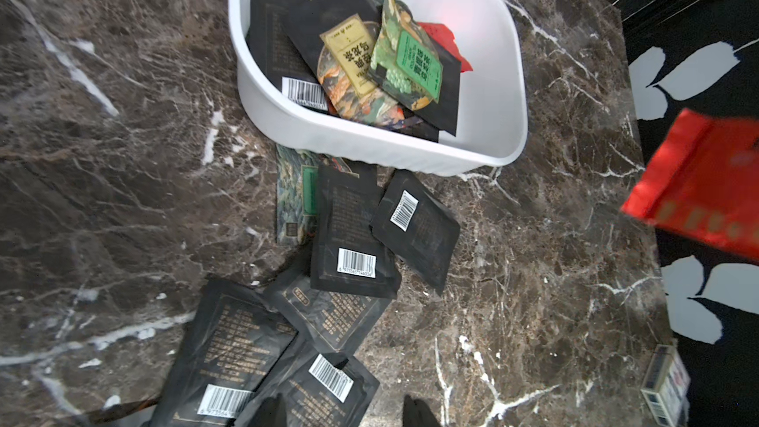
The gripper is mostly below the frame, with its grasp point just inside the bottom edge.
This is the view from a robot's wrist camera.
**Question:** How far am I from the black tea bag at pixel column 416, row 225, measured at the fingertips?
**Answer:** about 186 mm

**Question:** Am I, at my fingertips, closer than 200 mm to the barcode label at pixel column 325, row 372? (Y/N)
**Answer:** Y

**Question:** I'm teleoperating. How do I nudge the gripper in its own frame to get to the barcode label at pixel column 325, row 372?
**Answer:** 19 mm left, then 85 mm down, then 90 mm forward

